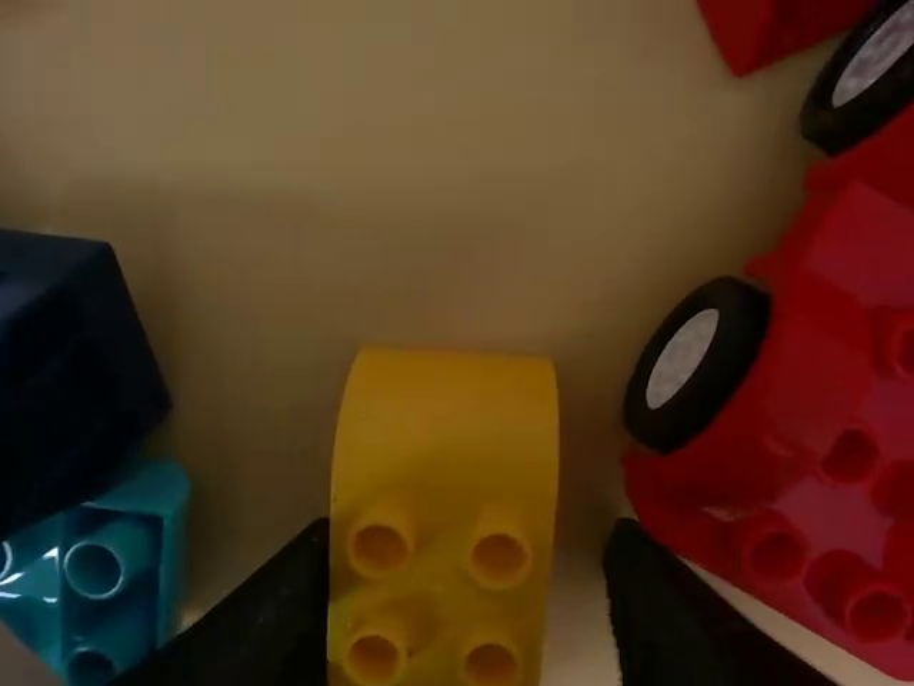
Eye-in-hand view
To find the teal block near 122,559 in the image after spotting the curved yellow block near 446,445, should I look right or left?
left
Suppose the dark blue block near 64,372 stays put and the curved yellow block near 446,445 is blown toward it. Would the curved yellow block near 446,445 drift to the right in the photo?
no
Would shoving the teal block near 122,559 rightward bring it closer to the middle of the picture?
yes
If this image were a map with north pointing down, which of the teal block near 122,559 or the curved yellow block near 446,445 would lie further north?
the teal block
